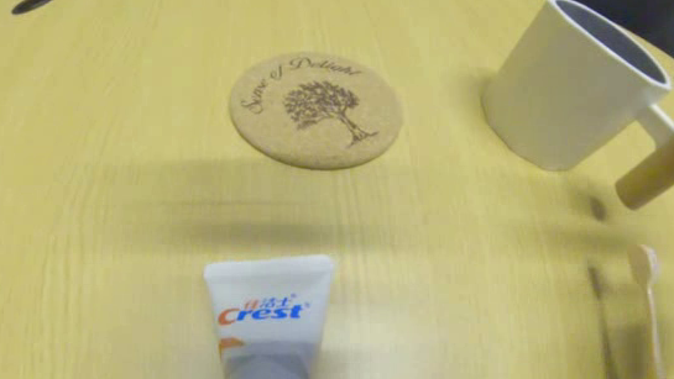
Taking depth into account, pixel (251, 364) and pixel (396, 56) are 26.1 centimetres apart.
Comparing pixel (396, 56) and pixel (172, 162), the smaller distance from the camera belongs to pixel (172, 162).
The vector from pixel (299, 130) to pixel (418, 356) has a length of 14.8 centimetres.
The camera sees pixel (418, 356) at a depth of 16.4 centimetres.
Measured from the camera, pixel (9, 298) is 13.8 centimetres away.
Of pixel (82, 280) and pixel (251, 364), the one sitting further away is pixel (82, 280).
